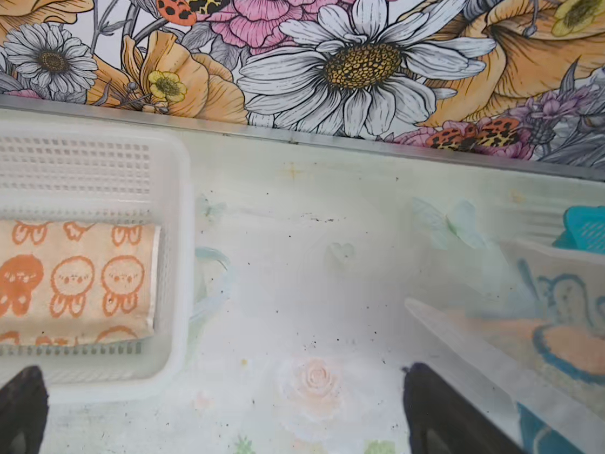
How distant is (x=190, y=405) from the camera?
399 millimetres

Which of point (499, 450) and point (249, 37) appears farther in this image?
point (249, 37)

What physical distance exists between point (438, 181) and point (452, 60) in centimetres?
18.5

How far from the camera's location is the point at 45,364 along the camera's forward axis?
36.1 centimetres

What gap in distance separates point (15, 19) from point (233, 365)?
49.6cm

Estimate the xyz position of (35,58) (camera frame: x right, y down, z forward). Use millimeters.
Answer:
(-386, -228, 442)

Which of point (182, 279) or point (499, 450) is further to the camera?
point (182, 279)

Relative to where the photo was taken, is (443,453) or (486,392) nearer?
(443,453)

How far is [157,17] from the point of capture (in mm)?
418

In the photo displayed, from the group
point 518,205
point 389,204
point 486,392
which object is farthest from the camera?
point 518,205

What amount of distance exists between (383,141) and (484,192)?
17.5 cm

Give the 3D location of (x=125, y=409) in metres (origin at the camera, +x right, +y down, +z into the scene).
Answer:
(-0.187, 0.179, 0.376)

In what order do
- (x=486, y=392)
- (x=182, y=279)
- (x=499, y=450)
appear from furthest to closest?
(x=486, y=392)
(x=182, y=279)
(x=499, y=450)

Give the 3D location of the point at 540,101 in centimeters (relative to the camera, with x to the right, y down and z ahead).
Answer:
(35.8, -18.6, 63.0)

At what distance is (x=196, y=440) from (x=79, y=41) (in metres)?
0.485

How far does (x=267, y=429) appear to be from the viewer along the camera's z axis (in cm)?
41.6

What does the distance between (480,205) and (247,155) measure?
383mm

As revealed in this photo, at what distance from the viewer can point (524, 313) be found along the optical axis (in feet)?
1.929

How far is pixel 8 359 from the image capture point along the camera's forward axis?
1.156 feet

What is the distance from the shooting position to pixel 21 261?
1.231 ft

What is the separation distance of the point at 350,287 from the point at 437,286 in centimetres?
12.8

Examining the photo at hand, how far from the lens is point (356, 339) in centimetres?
49.2

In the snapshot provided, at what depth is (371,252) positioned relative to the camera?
1.809ft
